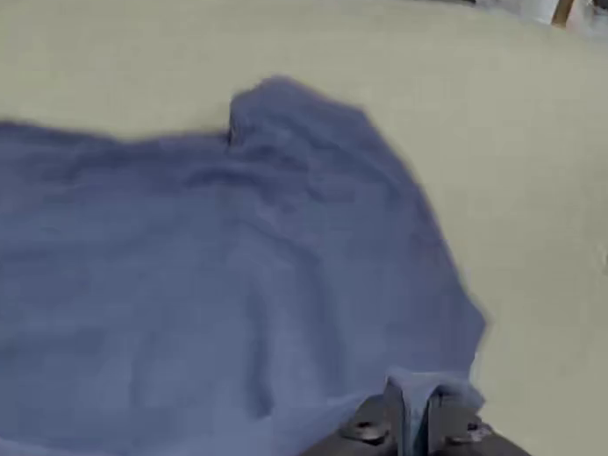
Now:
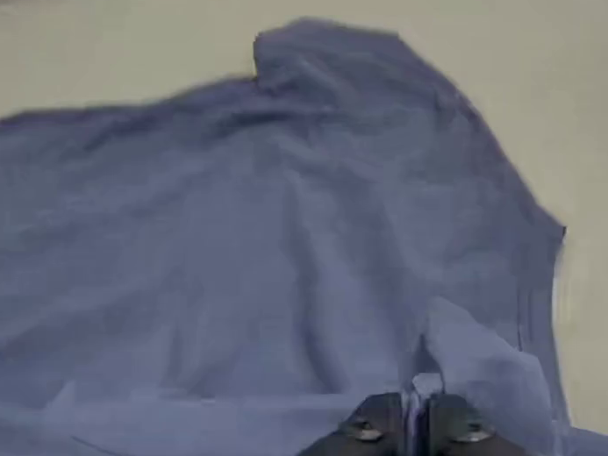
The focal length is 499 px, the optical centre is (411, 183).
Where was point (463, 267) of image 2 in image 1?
[396, 345]
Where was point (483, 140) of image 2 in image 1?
[429, 228]
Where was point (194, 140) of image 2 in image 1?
[166, 185]
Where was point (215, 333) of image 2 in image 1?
[174, 374]
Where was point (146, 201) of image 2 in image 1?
[118, 237]
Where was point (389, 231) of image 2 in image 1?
[336, 303]
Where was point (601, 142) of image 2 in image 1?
[533, 241]
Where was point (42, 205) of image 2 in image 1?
[16, 221]
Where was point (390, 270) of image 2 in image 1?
[333, 339]
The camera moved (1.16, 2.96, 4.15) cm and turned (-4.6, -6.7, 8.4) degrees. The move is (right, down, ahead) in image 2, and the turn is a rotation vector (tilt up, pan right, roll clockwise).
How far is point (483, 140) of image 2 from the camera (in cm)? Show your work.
In image 1: (429, 228)
Lens distortion: small
Without the rotation = (429, 228) rotated by (4.6, 6.7, -8.4) degrees = (491, 181)
Disparity in y = 181 - 140 = 41 px
Pixels from centre = 181 - 183 = -2 px
Depth = (focal length × move down - pixels from centre × move ahead) / disparity = (499 × 2.96 - (-2) × 4.15) / 41 = (1477.04 - (-8.3)) / 41 = 1485.34 / 41 = 36.2 cm
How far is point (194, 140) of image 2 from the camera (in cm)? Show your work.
In image 1: (166, 185)
Lens distortion: too large to triangulate
Depth by eye ≈ 36.9 cm
